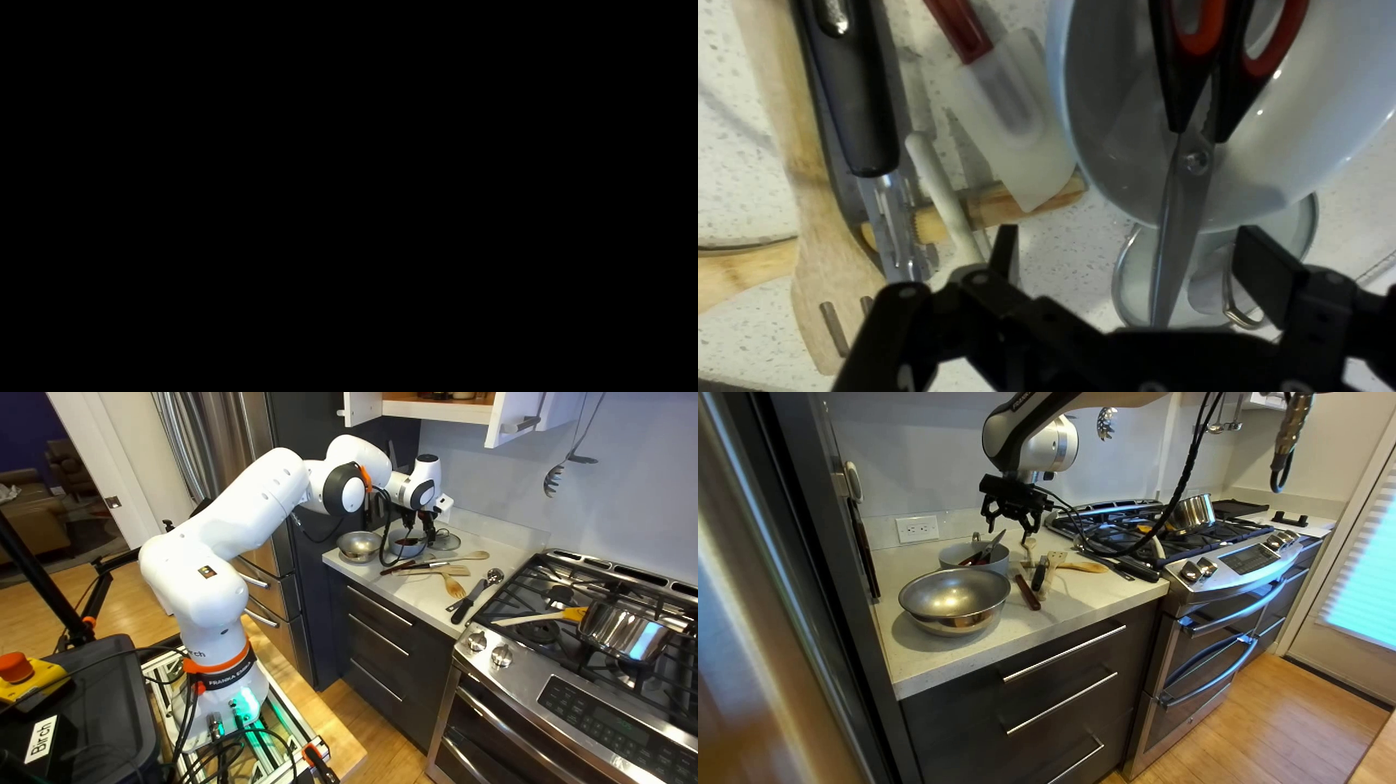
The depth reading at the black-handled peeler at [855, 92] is seventeen centimetres.
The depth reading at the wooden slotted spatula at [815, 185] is eighteen centimetres.
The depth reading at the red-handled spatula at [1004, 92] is twenty centimetres.
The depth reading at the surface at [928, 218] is twenty-two centimetres.
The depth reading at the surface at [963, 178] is twenty-three centimetres.
